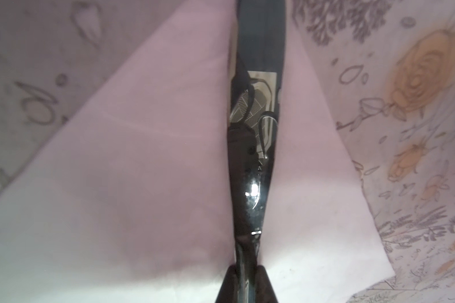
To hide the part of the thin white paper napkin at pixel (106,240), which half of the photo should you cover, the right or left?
left
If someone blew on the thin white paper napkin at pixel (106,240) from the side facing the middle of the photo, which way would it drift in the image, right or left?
left
